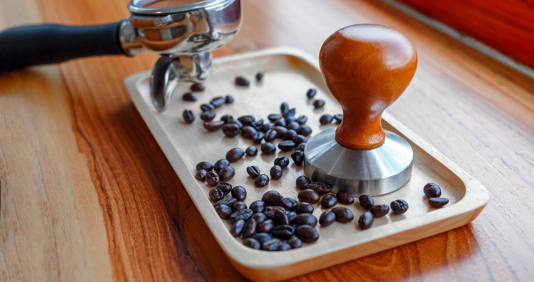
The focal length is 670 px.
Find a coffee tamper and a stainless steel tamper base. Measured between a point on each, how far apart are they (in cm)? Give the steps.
Coffee tamper: at (363, 106), depth ≈ 34.3 cm
Stainless steel tamper base: at (358, 164), depth ≈ 35.5 cm
Difference in the image plane ≈ 3.1 cm
Depth difference = 35.5 - 34.3 = 1.2 cm
Distance = sqrt(difference in the image plane^2 + depth difference^2) = sqrt(3.1^2 + 1.2^2) = 3.3 cm
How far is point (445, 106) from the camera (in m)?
0.446
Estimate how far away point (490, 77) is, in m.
0.472
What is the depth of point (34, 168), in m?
0.400
